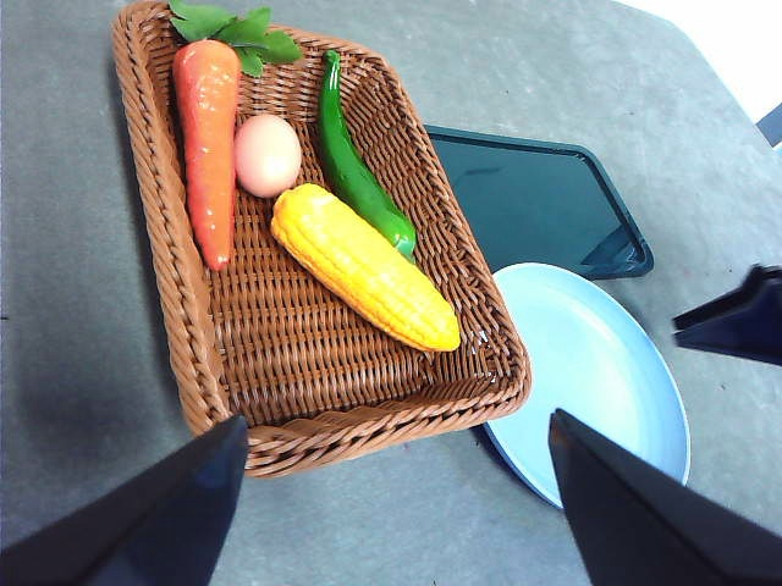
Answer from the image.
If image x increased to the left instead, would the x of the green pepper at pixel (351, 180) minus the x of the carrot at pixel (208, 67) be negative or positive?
negative
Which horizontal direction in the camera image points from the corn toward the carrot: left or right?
left
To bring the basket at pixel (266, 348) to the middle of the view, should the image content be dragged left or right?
right
